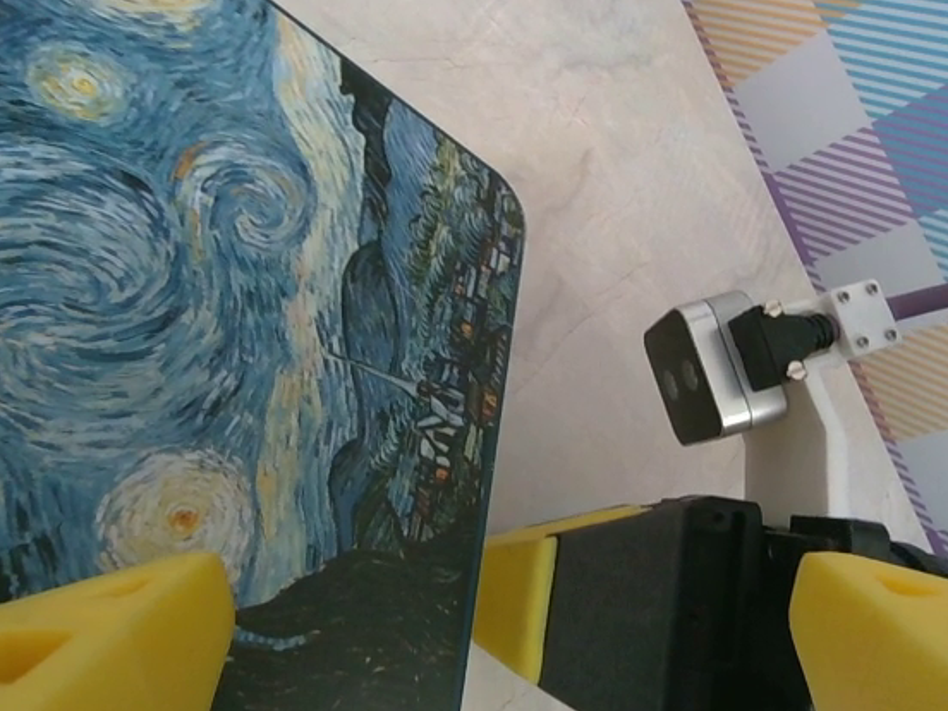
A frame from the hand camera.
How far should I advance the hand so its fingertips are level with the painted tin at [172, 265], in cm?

3.8 cm

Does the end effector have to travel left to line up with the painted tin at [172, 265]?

Yes

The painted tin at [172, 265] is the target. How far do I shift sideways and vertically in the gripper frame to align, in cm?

5.6 cm to the left and 3.4 cm up

